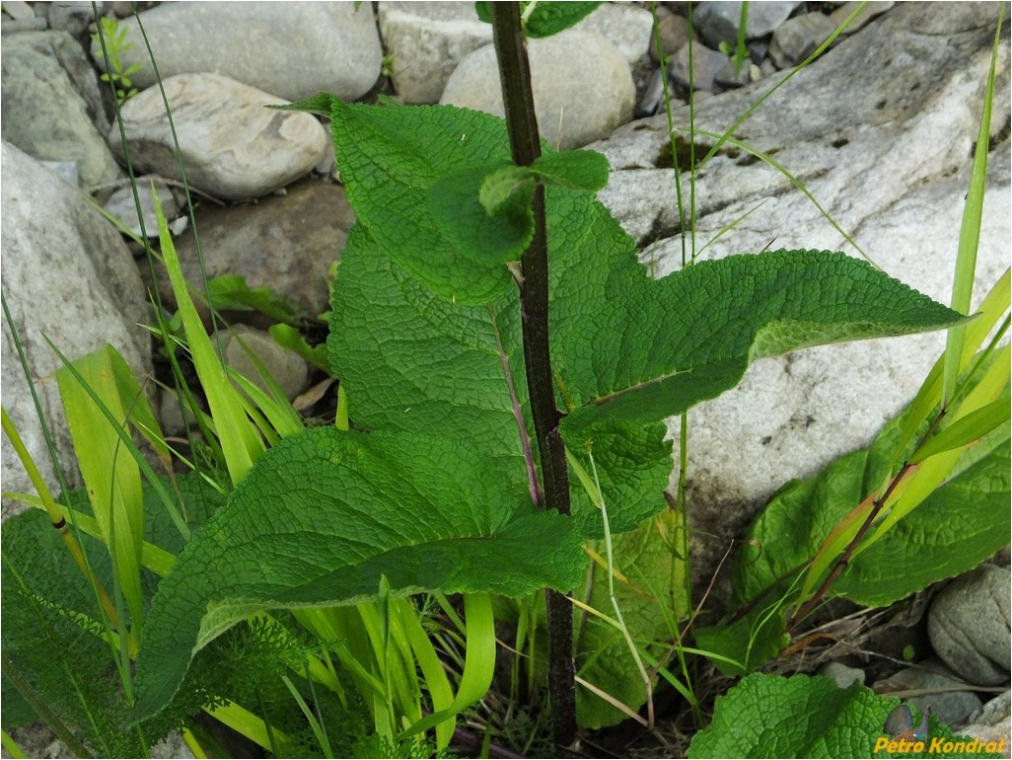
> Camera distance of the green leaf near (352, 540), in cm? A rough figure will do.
45 centimeters
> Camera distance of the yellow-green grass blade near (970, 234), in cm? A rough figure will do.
52 centimeters
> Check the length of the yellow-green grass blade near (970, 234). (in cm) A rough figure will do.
15 centimeters
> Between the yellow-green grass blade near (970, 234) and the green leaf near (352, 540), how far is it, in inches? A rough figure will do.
10 inches
